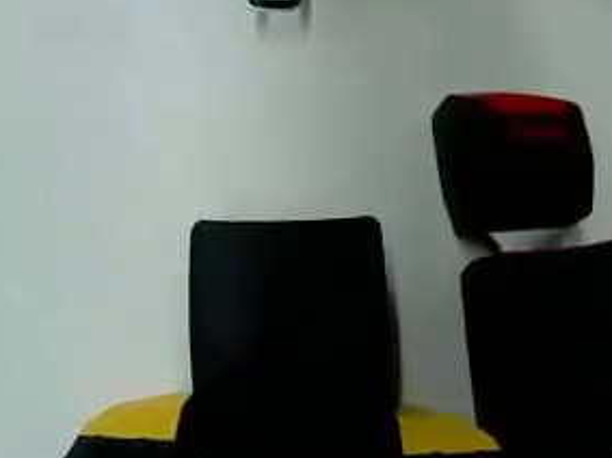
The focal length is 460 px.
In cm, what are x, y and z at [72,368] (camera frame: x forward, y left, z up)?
(12.6, 7.2, -4.6)

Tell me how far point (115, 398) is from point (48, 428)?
27mm

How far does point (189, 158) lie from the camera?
14.9 centimetres

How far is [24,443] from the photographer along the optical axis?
0.383 ft

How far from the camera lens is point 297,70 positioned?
162 millimetres

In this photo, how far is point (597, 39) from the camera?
18.0cm

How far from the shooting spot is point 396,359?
0.436 feet

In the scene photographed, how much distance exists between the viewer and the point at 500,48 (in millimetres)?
172

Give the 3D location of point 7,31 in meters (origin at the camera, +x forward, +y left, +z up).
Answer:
(0.165, 0.138, 0.089)

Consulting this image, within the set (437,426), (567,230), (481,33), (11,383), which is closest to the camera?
(437,426)

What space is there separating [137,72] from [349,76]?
8.1 cm

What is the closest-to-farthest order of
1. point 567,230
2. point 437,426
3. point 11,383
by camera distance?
point 437,426 < point 11,383 < point 567,230

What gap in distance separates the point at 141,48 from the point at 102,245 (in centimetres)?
8.1

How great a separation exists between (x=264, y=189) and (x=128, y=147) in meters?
0.051

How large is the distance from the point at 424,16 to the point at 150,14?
117 millimetres

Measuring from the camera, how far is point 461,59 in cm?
16.9

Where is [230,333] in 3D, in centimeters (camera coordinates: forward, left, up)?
(10.0, 1.7, -2.4)

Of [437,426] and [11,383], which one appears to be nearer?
[437,426]

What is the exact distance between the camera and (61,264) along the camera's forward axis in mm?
136

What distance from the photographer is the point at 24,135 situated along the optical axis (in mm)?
149

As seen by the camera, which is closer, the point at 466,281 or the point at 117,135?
the point at 466,281

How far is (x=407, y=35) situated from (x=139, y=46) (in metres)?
0.109
